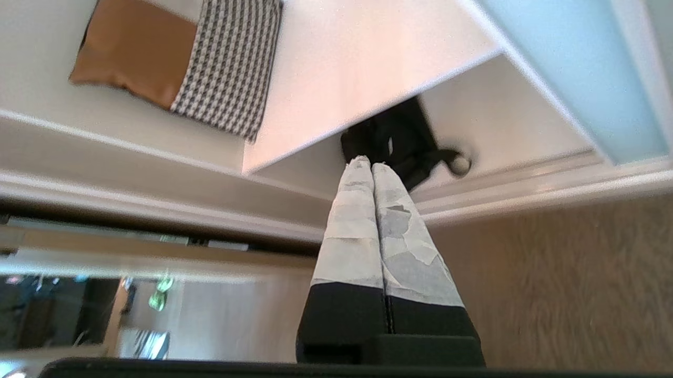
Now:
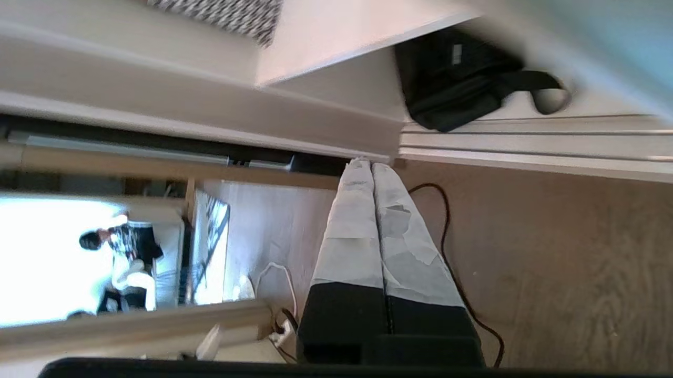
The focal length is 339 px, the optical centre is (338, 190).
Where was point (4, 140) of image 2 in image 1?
[5, 225]
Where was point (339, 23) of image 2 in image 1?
[322, 113]
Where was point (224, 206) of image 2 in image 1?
[161, 336]
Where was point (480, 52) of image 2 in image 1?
[409, 141]
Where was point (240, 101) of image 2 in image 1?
[227, 186]
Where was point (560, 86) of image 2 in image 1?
[464, 157]
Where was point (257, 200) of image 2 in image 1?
[206, 316]
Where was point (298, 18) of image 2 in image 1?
[284, 117]
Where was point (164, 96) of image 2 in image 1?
[166, 180]
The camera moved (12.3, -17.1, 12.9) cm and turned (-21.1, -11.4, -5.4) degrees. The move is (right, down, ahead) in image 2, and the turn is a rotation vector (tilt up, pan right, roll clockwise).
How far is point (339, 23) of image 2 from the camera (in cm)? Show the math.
Match in image 1: (322, 113)
Lens distortion: small
With the camera's turn undone = (322, 113) rotated by (21.1, 11.4, 5.4) degrees = (409, -38)
Disparity in x = 409 - 339 = 70 px
Pixels from centre = 409 - 338 = 71 px
Depth = (focal length × move right - pixels from centre × move ahead) / disparity = (339 × 12.3 - 71 × 12.9) / 70 = (4169.7 - 915.9) / 70 = 3253.8 / 70 = 46.5 cm
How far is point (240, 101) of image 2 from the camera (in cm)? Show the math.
Match in image 1: (227, 186)
Lens distortion: small
With the camera's turn undone = (227, 186) rotated by (21.1, 11.4, 5.4) degrees = (300, 50)
Disparity in x = 300 - 240 = 60 px
Pixels from centre = 300 - 338 = -38 px
Depth = (focal length × move right - pixels from centre × move ahead) / disparity = (339 × 12.3 - (-38) × 12.9) / 60 = (4169.7 - (-490.2)) / 60 = 4659.9 / 60 = 77.7 cm
